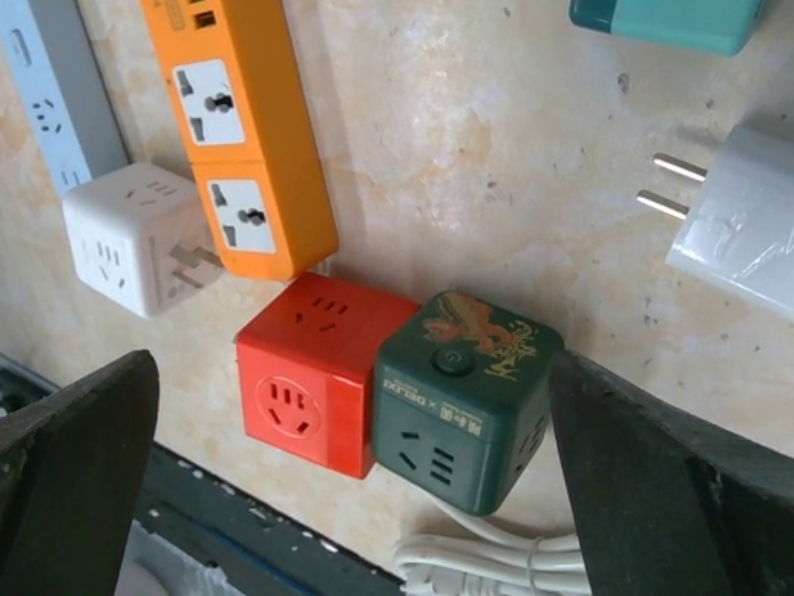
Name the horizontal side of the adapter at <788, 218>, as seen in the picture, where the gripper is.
left

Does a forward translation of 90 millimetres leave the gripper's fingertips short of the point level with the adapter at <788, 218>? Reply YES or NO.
NO

